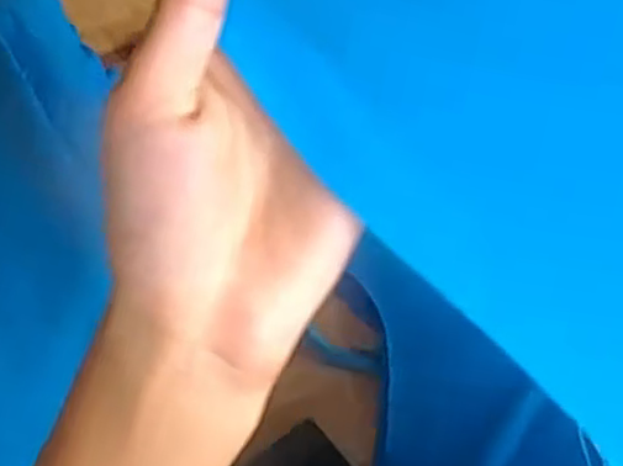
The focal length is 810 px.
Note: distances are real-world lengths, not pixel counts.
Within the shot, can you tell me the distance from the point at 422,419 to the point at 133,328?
436 millimetres

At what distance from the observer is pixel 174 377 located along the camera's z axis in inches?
9.44

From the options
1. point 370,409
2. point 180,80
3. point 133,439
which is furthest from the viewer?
point 370,409

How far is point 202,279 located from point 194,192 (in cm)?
2.4

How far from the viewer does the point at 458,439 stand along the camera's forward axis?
24.44 inches

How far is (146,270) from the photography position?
0.752ft

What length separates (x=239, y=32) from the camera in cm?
23.4

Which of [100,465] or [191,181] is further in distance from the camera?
[100,465]

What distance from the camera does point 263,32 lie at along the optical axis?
0.763ft

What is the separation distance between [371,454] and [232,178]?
448mm

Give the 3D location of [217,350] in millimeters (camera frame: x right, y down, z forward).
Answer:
(-27, 35, 236)

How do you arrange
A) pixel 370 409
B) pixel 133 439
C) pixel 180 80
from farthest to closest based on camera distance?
pixel 370 409 → pixel 133 439 → pixel 180 80

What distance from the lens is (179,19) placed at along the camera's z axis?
0.222 metres

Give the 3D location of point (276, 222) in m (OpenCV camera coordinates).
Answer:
(-0.009, -0.002, 0.238)

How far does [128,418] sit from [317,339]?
419 millimetres

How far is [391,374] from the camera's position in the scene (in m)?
0.648

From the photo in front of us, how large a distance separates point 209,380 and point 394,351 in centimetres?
42.5

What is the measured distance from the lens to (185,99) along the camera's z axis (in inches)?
8.93

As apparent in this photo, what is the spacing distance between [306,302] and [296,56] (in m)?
0.069

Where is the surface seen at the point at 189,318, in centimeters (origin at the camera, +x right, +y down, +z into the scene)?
(-3.4, 2.5, 23.3)

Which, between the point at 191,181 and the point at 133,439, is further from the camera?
the point at 133,439

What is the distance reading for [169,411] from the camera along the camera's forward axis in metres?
0.245
